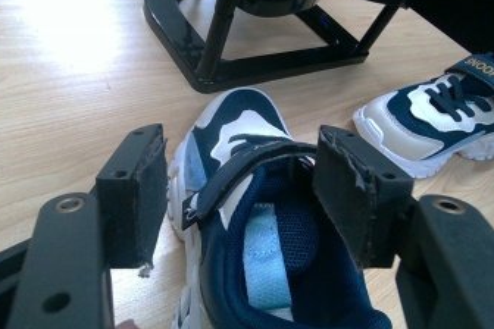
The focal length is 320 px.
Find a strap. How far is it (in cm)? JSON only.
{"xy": [206, 201], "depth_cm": 14.8}
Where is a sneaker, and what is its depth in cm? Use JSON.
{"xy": [453, 113], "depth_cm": 29.2}
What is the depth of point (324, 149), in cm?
10.3
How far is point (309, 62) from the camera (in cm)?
36.6
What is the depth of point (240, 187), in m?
0.14
